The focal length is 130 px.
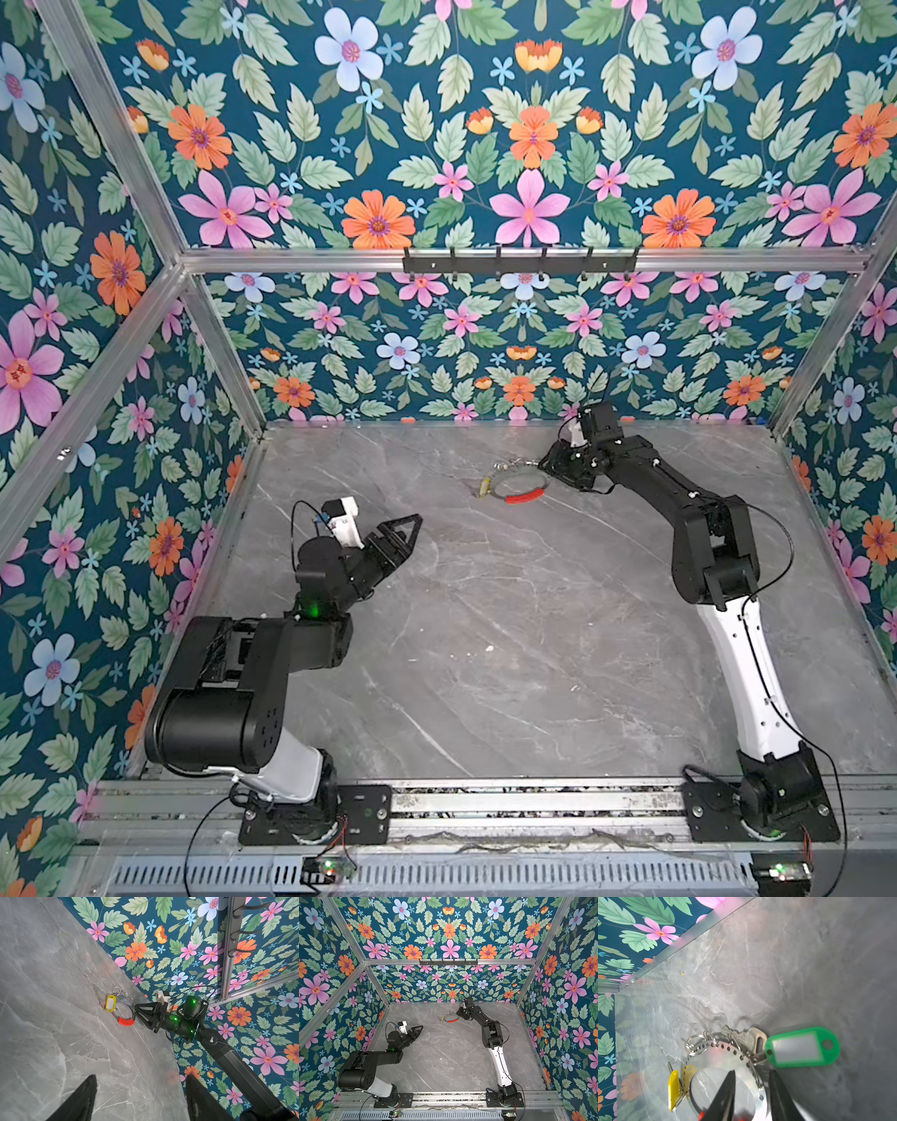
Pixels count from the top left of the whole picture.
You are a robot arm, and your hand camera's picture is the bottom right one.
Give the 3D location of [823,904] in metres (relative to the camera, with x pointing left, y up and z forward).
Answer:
(-0.050, 0.065, 0.080)

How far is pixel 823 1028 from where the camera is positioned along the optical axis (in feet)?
0.27

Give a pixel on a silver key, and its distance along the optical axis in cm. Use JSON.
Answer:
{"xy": [748, 1036], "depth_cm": 11.6}

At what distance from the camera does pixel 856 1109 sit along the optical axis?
2.84 inches

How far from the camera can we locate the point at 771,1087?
81 mm

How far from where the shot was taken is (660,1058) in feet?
0.76

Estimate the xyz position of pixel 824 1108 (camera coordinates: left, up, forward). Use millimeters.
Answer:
(-50, -60, 82)

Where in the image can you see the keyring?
[728, 1047]

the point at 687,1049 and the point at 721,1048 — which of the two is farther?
the point at 687,1049

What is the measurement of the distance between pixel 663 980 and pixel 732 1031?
17.6cm

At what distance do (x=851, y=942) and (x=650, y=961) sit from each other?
36.6 centimetres

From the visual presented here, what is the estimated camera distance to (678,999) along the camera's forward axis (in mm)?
192

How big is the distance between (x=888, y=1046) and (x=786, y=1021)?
0.06 metres

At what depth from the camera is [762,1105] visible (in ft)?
0.35

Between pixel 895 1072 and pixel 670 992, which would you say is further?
pixel 670 992

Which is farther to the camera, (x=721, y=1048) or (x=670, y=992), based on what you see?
(x=670, y=992)

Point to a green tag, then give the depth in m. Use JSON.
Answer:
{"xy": [802, 1047], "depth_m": 0.089}

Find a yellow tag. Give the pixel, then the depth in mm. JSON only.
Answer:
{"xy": [674, 1089], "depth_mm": 171}

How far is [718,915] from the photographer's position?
149 millimetres

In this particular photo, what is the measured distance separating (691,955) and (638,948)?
168mm

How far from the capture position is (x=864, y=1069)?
69 millimetres
